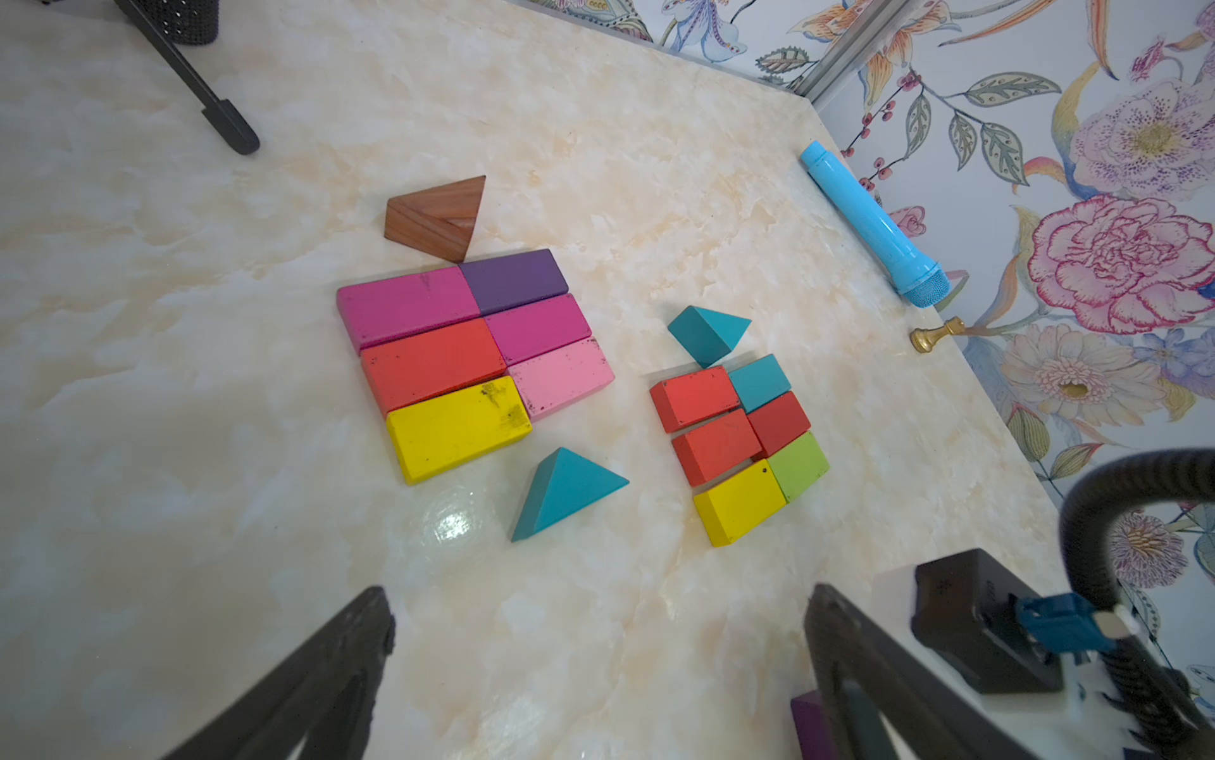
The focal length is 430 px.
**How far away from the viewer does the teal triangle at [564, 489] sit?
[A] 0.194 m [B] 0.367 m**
[A]

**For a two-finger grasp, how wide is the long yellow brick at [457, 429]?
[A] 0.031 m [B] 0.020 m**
[A]

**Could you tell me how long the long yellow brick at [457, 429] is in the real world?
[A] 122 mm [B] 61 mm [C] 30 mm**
[B]

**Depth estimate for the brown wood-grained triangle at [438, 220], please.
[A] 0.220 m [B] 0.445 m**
[A]

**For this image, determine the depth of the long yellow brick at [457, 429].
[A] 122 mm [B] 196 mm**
[B]

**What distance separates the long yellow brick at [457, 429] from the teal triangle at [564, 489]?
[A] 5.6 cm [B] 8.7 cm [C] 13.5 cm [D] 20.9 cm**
[A]

